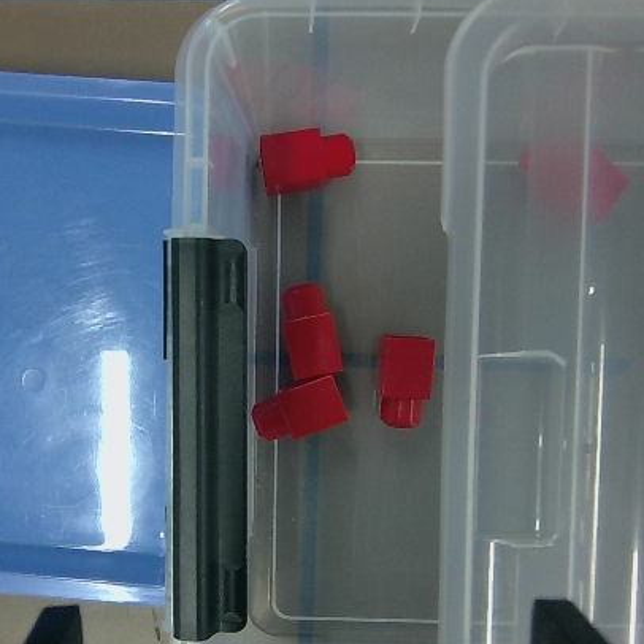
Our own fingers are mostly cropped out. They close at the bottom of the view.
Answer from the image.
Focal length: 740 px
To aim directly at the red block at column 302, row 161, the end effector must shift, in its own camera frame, up.
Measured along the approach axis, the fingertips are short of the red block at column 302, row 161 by 12.1 in.
